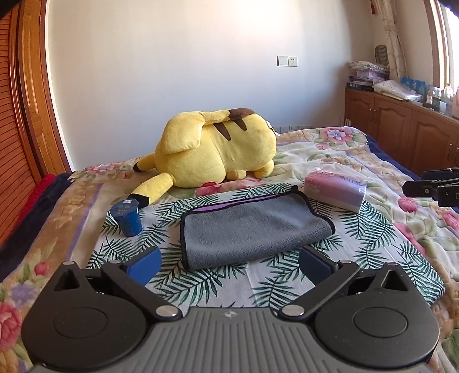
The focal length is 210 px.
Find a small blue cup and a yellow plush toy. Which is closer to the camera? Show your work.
Small blue cup: pixel (127, 217), depth ≈ 40.7 cm
Yellow plush toy: pixel (212, 155), depth ≈ 61.1 cm
Compare the depths: 40.7 < 61.1
Answer: small blue cup
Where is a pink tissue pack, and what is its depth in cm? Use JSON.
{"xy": [336, 189], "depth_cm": 46.0}
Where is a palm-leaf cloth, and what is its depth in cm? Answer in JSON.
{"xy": [275, 284], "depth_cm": 31.7}
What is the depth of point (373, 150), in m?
0.821
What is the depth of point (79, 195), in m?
0.590
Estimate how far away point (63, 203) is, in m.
0.538
